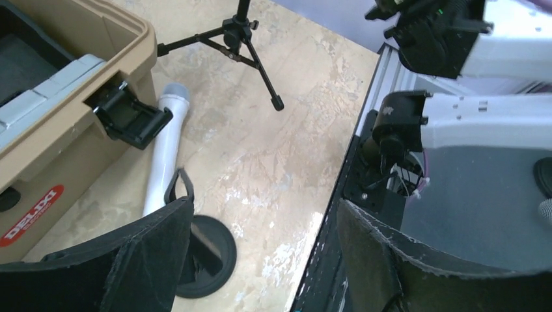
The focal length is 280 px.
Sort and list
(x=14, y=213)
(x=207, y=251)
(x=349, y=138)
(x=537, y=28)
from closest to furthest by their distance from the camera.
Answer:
1. (x=537, y=28)
2. (x=14, y=213)
3. (x=207, y=251)
4. (x=349, y=138)

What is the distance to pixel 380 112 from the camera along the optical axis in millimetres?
407

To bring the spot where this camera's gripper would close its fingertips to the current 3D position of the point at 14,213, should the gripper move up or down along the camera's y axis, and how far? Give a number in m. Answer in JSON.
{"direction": "down", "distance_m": 0.031}

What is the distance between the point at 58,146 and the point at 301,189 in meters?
0.322

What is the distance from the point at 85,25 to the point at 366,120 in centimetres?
46.2

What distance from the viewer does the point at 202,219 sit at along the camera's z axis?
1.309ft

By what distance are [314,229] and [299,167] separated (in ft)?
0.348

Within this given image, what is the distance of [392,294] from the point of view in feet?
0.250

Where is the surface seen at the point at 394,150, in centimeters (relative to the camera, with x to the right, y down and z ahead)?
(16.3, -1.1, 39.9)

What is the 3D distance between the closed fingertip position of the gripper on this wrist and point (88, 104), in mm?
233

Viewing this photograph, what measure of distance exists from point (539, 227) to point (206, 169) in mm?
626

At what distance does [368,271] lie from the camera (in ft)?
0.312

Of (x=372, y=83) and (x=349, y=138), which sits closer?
(x=349, y=138)

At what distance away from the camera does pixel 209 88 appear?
0.501 m

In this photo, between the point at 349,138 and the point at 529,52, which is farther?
the point at 349,138

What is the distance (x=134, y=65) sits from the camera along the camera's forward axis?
0.289 metres

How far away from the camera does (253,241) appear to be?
0.411 m

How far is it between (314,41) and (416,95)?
0.991 ft

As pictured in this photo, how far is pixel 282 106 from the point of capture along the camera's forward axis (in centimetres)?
40.1

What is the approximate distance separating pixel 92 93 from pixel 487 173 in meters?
0.670

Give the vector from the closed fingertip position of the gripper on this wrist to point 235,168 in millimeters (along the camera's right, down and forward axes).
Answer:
(-63, -8, 303)

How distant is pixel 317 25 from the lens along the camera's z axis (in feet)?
2.072

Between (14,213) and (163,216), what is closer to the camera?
(163,216)

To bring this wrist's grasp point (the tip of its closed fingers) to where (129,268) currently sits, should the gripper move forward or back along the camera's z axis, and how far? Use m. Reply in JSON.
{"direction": "back", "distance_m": 0.068}

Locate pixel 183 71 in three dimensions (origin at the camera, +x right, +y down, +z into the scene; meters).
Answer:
(-0.174, -0.158, 0.503)

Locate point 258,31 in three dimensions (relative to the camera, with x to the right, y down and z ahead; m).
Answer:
(-0.045, -0.266, 0.583)

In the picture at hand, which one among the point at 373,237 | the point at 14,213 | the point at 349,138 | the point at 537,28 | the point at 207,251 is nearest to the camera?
the point at 373,237
